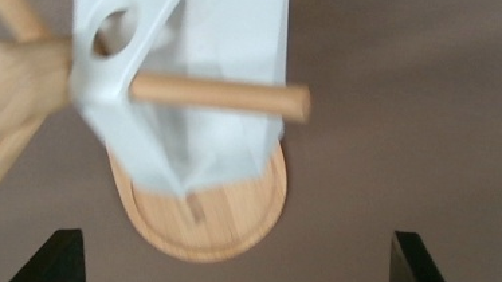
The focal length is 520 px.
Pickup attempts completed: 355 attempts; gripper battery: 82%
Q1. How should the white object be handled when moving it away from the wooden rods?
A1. Gently, without knocking the rods

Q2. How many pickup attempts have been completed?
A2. 355 pickup attempts have been completed.

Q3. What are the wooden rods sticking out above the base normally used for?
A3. Hanging things on

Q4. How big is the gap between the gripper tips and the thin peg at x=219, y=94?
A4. Around 55 millimeters.

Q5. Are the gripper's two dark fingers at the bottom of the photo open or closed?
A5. Open, spread wide apart

